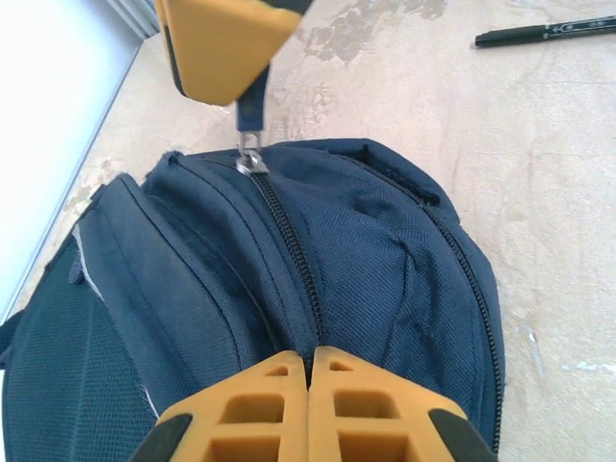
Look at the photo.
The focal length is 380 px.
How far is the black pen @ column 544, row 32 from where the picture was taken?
271mm.
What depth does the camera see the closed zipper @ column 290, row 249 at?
121mm.
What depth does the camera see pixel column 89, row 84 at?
640mm.
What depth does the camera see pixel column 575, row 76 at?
250mm.
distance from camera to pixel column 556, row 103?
246mm.
